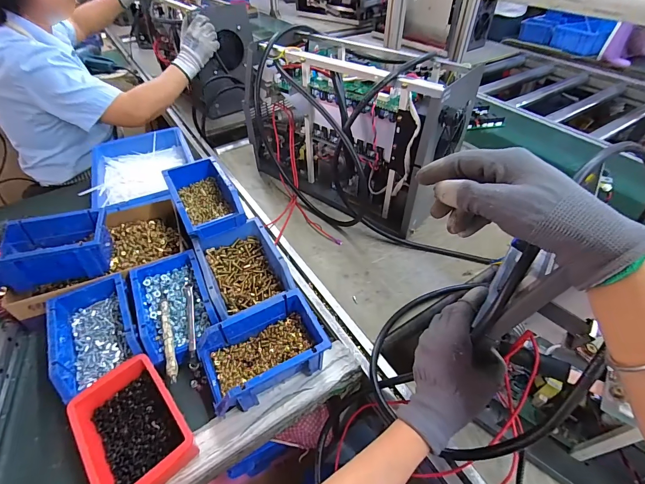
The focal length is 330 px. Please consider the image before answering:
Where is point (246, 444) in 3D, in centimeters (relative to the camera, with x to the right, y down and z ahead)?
(-9.6, 25.5, 40.9)

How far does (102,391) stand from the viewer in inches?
16.36

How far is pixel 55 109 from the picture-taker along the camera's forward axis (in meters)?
0.821

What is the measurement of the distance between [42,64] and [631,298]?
1135mm

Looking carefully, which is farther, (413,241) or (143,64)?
(143,64)

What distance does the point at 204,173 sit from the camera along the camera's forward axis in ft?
2.119

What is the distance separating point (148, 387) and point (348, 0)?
2.340 metres

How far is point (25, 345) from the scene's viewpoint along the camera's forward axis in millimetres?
495

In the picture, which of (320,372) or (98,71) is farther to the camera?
(98,71)

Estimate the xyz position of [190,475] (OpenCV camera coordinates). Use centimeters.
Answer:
(-15.3, 27.0, 37.7)

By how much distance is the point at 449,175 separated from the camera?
294mm

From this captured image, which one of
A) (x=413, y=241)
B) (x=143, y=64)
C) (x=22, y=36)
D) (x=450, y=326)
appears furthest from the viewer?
(x=143, y=64)

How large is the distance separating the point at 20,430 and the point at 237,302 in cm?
30.9

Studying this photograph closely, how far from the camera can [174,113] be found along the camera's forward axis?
1.116 metres

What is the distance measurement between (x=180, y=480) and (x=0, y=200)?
3.524ft

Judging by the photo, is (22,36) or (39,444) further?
(22,36)

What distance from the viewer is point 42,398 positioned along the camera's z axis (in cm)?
44.8

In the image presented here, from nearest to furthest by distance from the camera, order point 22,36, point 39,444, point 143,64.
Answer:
1. point 39,444
2. point 22,36
3. point 143,64

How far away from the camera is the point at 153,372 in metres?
0.418

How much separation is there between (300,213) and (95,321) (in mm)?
428

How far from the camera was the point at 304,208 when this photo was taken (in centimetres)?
75.6

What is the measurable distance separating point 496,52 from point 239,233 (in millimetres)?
1800

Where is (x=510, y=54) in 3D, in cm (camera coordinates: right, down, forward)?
(95.4, -95.2, 165.2)
